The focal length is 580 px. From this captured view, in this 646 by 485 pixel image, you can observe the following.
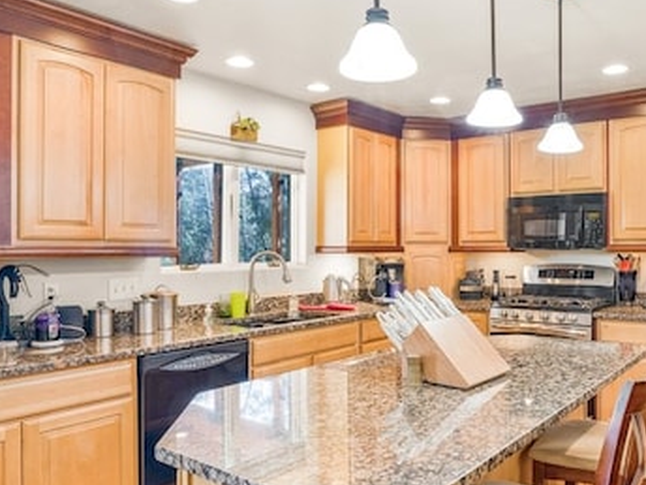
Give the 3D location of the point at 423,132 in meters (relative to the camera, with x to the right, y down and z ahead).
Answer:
(0.85, -0.92, 4.76)

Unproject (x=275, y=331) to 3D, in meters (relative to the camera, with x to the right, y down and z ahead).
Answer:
(-0.25, 0.50, 3.38)

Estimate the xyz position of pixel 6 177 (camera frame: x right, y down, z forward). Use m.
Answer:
(-1.33, -0.28, 2.73)

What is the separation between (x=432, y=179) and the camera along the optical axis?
477 centimetres

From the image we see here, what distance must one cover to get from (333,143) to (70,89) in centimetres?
192

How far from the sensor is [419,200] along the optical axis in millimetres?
4736

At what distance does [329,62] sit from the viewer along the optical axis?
346cm

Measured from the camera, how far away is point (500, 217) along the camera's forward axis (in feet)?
15.0

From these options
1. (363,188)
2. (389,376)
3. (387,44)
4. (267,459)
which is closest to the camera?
(267,459)

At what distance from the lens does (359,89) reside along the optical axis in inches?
159

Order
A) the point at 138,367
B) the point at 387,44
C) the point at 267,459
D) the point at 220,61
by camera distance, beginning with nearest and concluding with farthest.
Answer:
the point at 267,459 → the point at 387,44 → the point at 138,367 → the point at 220,61

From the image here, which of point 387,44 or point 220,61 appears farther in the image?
point 220,61

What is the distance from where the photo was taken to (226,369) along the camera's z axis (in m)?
3.12

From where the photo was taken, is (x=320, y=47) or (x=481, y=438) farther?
(x=320, y=47)

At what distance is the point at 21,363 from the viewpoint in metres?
2.55

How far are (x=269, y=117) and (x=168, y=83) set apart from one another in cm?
100

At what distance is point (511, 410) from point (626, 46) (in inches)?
94.5

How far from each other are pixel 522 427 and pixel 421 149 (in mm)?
3670

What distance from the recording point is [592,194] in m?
4.00

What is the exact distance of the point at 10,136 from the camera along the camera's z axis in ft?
8.99

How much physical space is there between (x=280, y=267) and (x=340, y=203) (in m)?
0.64

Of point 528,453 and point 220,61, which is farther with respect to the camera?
point 220,61

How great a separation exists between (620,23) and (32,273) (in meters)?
3.14
